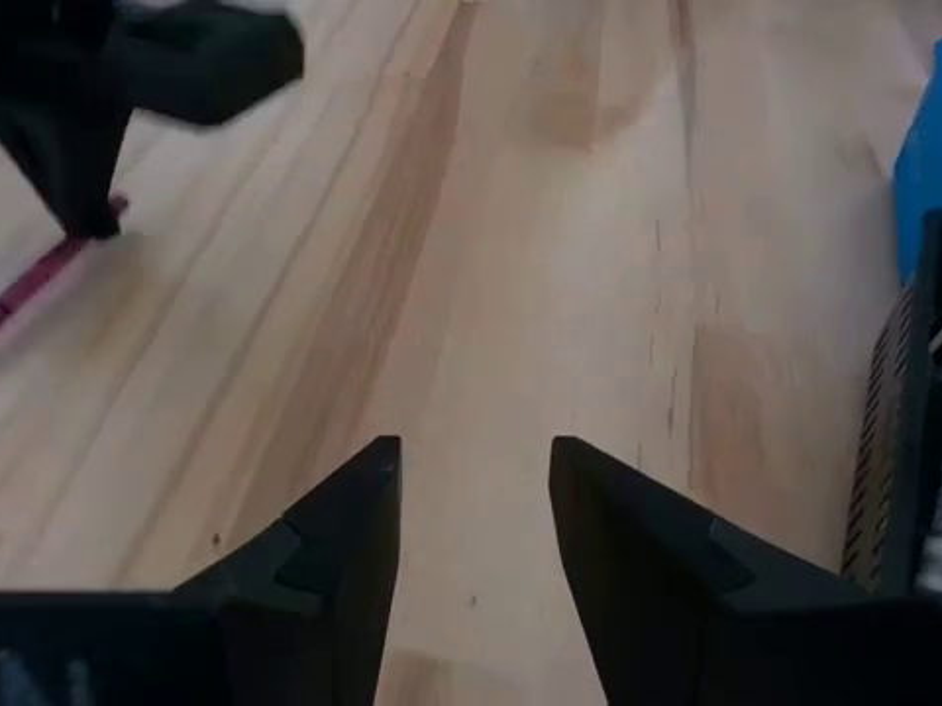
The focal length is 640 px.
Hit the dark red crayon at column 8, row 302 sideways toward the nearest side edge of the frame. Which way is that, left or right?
Left.
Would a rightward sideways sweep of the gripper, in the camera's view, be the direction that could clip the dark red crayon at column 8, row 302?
No.
